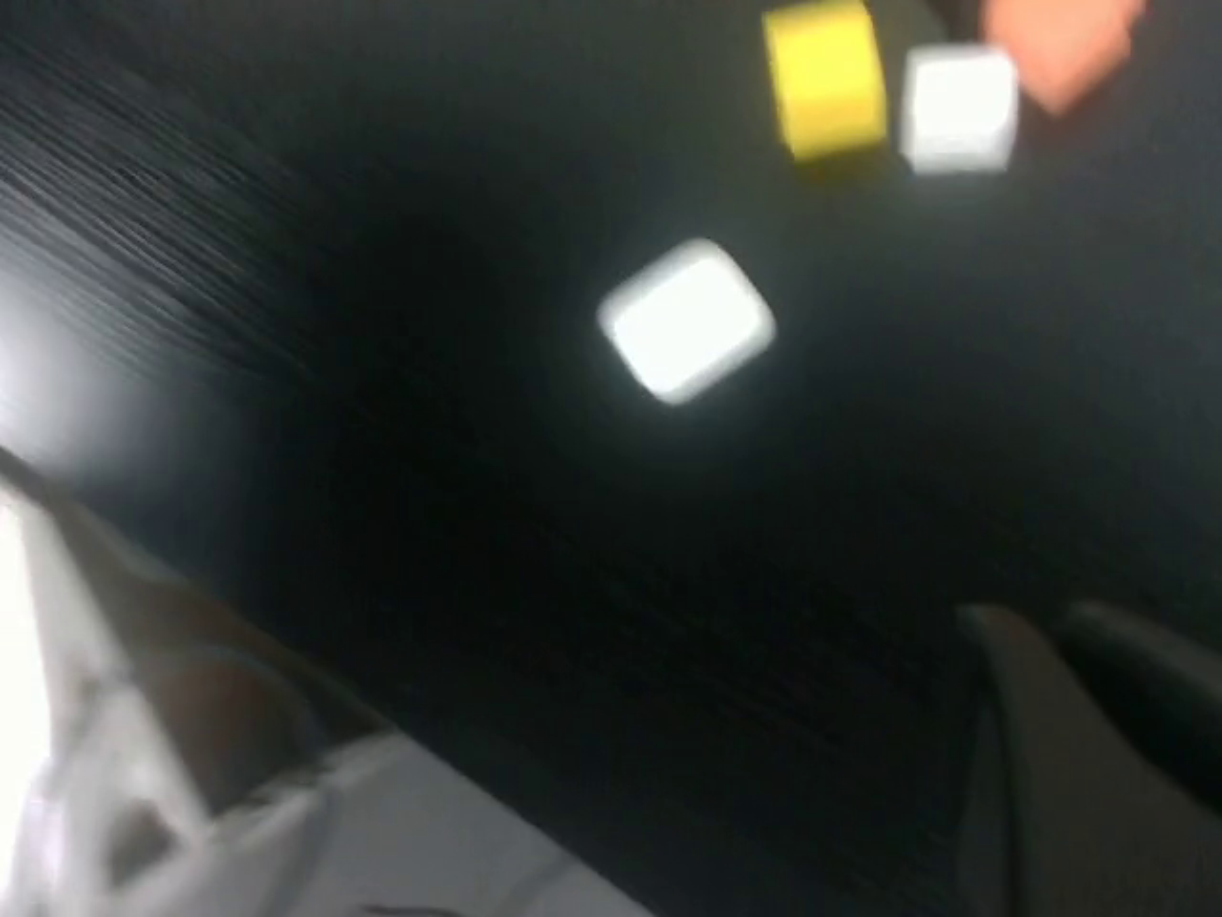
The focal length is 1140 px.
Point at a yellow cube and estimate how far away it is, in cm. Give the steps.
Location: (829, 86)
Edge pixels: (773, 86), (881, 68)
Span in pixels = √((881 - 773)² + (86 - 68)²) = 109 px
Real span ≈ 3.7 cm
Distance = focal length · real span / span in pixels = 1140 · 3.7 / 109 = 38.7 cm
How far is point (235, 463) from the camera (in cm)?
44.5
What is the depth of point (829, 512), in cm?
39.9
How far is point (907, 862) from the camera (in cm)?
37.2
